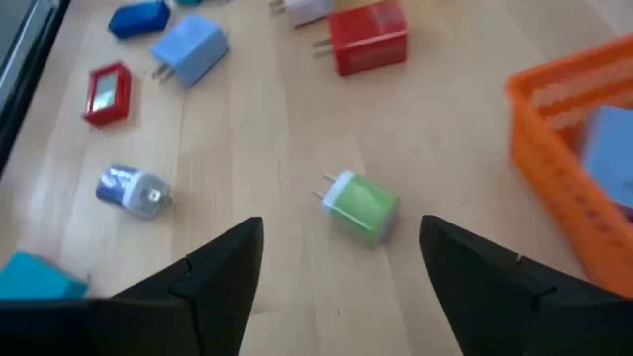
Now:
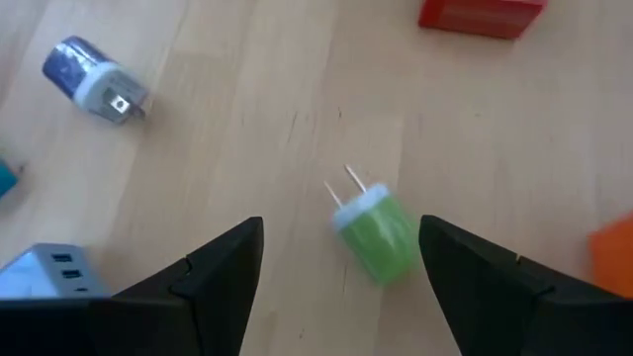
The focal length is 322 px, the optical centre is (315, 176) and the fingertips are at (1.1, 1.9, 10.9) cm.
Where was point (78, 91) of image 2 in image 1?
[124, 196]
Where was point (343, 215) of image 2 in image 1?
[327, 201]
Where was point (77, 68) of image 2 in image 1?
[119, 182]
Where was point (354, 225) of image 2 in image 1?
[337, 204]
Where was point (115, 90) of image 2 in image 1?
[148, 188]
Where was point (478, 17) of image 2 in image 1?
[373, 56]
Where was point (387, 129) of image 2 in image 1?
[343, 143]
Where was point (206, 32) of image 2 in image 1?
[199, 134]
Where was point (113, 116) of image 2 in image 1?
[150, 208]
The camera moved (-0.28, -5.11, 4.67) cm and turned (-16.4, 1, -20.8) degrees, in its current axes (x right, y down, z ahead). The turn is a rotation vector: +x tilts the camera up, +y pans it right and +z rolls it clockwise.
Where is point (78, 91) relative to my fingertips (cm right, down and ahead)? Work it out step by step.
Match in image 1: (124, 196)
Lens distortion: small
Corrected for the turn = (124, 196) rotated by (16.4, -1, 20.8) degrees = (128, 28)
Parallax in y = 28 - 91 = -63 px
Pixels from centre = 28 - 176 = -148 px
Depth = (focal length × move down - pixels from centre × move ahead) / parallax = (322 × (-5.11) - (-148) × 4.67) / (-63) = (-1645.42 - (-691.16)) / (-63) = -954.26 / (-63) = 15.1 cm
Right of the camera = (x - centre x) × depth / focal length = (78 - 315) × 15.1 / 322 = -11.1 cm
Down from the camera = (y - centre y) × depth / focal length = (91 - 176) × 15.1 / 322 = -4.0 cm
Offset = (right, down, depth) - fingertips = (-11.1, -4.0, 15.1) - (1.1, 1.9, 10.9) = (-12.2, -5.9, 4.2) cm
Between the fingers? no
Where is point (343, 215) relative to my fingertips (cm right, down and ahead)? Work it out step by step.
Match in image 1: (327, 201)
Lens distortion: small
Corrected for the turn = (327, 201) rotated by (16.4, -1, 20.8) degrees = (329, 112)
Parallax in y = 112 - 215 = -103 px
Pixels from centre = 112 - 176 = -64 px
Depth = (focal length × move down - pixels from centre × move ahead) / parallax = (322 × (-5.11) - (-64) × 4.67) / (-103) = (-1645.42 - (-298.88)) / (-103) = -1346.54 / (-103) = 13.1 cm
Right of the camera = (x - centre x) × depth / focal length = (343 - 315) × 13.1 / 322 = 1.1 cm
Down from the camera = (y - centre y) × depth / focal length = (215 - 176) × 13.1 / 322 = 1.6 cm
Offset = (right, down, depth) - fingertips = (1.1, 1.6, 13.1) - (1.1, 1.9, 10.9) = (0.0, -0.3, 2.2) cm
Between the fingers? no
